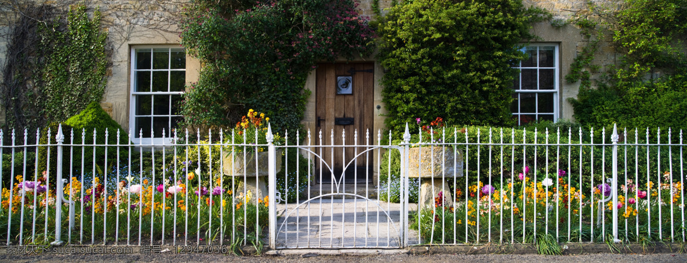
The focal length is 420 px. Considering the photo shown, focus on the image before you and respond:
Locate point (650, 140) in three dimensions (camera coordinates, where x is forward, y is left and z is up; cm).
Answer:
(682, -497, -15)

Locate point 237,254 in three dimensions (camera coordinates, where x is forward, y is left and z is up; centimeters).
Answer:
(355, 90, -104)

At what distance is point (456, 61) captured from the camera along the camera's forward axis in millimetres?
6891

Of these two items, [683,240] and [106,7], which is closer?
[683,240]

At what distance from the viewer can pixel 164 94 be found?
7473 millimetres

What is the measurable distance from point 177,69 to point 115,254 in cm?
453

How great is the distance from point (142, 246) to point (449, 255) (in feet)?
8.64

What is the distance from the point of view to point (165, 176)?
20.7 ft

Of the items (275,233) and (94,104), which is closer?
(275,233)

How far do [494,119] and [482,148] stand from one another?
1446 millimetres

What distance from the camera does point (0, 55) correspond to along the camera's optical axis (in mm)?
7285

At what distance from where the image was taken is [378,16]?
23.4ft

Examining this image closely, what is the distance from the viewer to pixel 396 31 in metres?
6.95

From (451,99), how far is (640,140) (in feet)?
9.65

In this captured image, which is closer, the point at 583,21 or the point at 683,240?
the point at 683,240

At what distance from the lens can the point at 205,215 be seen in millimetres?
4020

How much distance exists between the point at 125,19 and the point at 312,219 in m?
5.22

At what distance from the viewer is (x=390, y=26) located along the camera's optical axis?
6902 millimetres

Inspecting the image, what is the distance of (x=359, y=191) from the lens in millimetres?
6621

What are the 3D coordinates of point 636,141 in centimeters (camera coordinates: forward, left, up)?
(376, -261, -9)

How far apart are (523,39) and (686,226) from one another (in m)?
4.27
